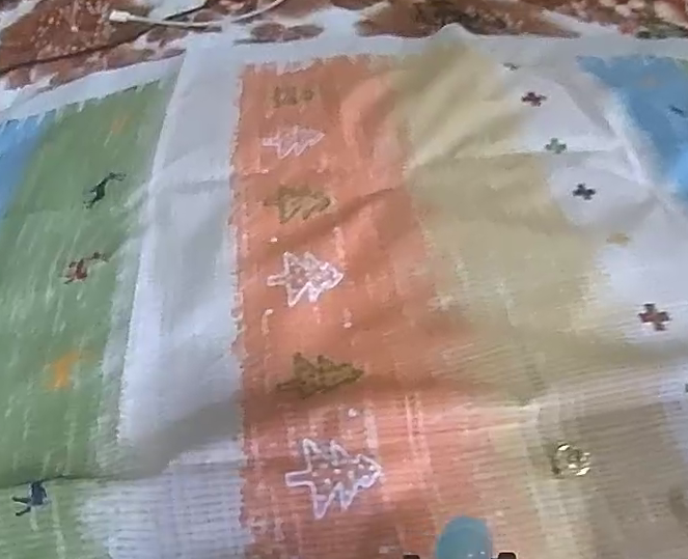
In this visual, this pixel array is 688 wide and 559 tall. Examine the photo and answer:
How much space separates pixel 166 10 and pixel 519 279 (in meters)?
0.531

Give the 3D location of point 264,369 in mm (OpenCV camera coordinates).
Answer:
(-42, 46, 330)

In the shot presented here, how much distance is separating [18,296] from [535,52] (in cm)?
48.8

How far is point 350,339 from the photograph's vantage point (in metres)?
0.339

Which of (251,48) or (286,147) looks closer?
(286,147)

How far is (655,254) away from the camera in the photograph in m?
0.367

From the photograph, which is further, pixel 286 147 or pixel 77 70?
pixel 77 70

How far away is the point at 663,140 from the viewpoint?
1.519 ft

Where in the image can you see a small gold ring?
(571, 457)

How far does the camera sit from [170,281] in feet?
1.227

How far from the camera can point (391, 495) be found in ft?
0.898

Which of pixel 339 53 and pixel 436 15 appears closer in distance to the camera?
pixel 339 53

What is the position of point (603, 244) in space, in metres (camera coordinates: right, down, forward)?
(0.159, -0.026, 0.374)

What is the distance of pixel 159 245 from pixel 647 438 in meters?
0.307

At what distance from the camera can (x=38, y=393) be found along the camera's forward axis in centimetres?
32.3

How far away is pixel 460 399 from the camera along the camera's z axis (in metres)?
0.300

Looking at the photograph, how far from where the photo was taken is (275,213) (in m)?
0.409

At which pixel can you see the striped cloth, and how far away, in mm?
[549,255], 370 mm

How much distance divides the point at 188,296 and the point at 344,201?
0.386 feet
